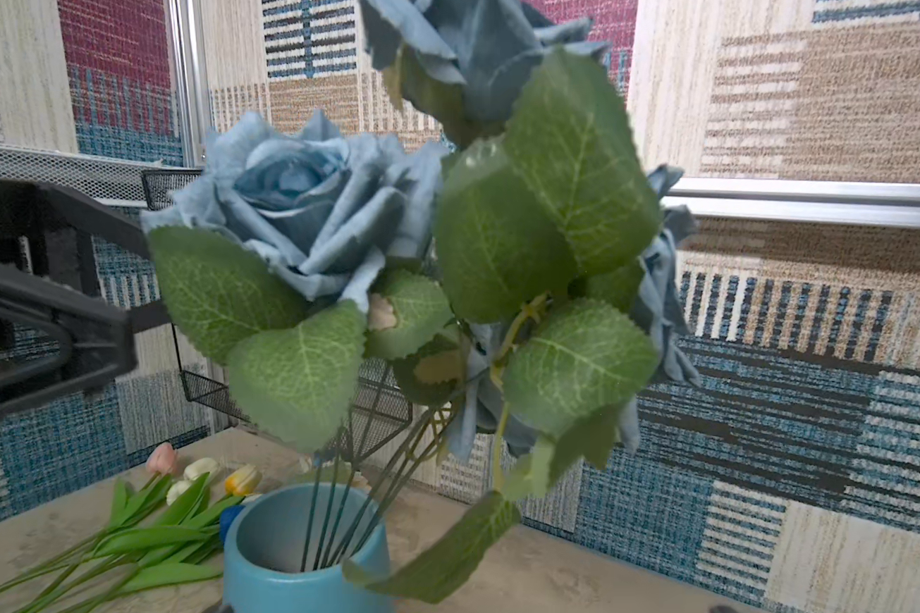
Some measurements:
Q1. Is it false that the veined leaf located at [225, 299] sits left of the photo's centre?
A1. No.

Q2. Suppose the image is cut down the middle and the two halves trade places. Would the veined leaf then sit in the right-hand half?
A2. Yes.

